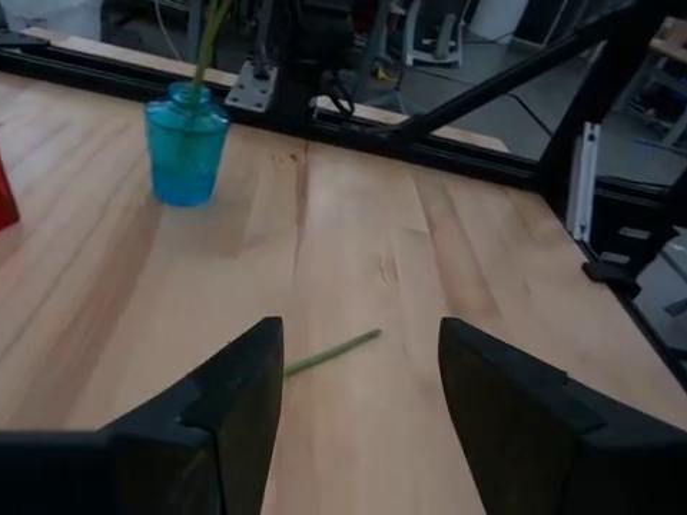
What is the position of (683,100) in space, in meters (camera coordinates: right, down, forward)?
(2.895, -1.337, 4.043)

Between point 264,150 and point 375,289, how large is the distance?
0.242 metres

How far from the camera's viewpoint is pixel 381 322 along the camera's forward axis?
361 millimetres

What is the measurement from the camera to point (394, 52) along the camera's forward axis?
114.15 inches

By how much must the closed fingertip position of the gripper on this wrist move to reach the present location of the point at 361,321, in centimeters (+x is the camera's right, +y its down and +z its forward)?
(0.8, 2.9, 24.7)

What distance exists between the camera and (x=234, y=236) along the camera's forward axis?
0.396 m

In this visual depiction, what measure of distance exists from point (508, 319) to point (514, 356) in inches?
13.45

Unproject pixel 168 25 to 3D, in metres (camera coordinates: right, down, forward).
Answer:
(-1.166, -1.545, 3.024)

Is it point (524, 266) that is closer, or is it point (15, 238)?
point (15, 238)

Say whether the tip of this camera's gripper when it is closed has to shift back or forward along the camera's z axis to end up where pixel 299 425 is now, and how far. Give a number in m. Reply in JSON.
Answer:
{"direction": "forward", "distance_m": 0.163}

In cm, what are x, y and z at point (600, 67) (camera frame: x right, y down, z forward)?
(30.4, -22.5, 55.9)

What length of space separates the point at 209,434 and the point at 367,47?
9.364ft

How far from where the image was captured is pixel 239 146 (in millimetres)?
532

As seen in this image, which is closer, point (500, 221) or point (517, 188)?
point (500, 221)

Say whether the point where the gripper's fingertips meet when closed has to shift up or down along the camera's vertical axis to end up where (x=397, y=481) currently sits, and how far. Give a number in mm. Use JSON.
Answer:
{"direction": "down", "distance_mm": 107}

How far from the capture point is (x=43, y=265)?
12.38 inches

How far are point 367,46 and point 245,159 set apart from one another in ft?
7.873

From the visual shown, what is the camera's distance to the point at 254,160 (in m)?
0.513

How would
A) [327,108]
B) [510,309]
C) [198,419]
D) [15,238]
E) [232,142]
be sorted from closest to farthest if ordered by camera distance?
1. [198,419]
2. [15,238]
3. [510,309]
4. [232,142]
5. [327,108]

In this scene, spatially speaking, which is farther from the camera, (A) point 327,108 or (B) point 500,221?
(A) point 327,108

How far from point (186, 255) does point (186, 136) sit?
0.323 ft

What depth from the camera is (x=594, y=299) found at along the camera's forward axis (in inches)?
18.48

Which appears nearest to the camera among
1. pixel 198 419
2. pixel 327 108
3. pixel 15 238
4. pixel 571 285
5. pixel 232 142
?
pixel 198 419

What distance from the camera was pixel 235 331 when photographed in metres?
0.316

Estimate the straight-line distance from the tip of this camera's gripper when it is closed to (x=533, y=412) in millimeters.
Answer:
46

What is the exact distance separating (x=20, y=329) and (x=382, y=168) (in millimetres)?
429

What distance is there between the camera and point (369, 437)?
27.9cm
